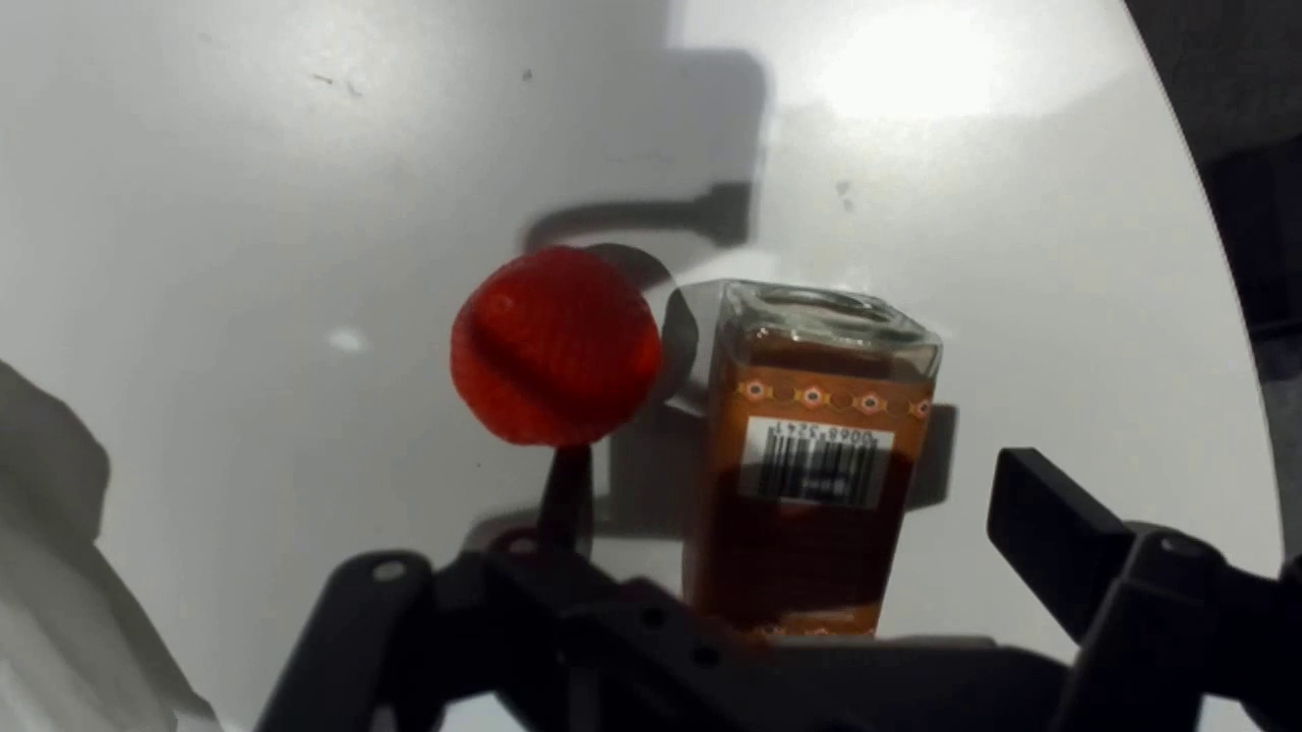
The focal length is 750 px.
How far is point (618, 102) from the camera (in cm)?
17.3
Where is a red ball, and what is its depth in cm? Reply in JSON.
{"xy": [553, 328], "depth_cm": 14.3}
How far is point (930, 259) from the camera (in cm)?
18.5
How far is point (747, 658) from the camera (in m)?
0.09
